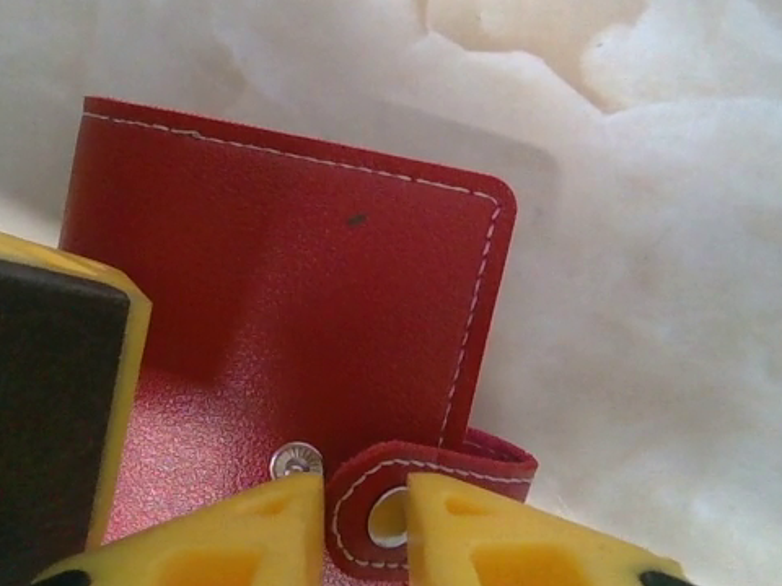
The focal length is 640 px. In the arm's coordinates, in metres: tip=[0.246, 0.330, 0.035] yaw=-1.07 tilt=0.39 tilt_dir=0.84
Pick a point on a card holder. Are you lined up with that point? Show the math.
Card holder: pixel (298, 272)
Spot straight below the gripper: (368, 493)
Offset right in the image ≈ -0.012 m
Offset up in the image ≈ 0.033 m
Image right, in the arm's axes = (cos(yaw), sin(yaw)) = (cos(-1.07), sin(-1.07)) = (0.480, -0.877)
Image up, in the arm's axes = (-sin(yaw), cos(yaw)) = (0.877, 0.480)
Move = offset right × image right + offset up × image up = -0.012 × (0.480, -0.877) + 0.033 × (0.877, 0.480) = (0.023, 0.026) m
New position = tip + move = (0.246, 0.330) + (0.023, 0.026) = (0.269, 0.356) m
Length of the move = √(0.023² + 0.026²) = 0.035 m
Lined up (within 0.02 m)? 0.035 ≥ 0.02, so no
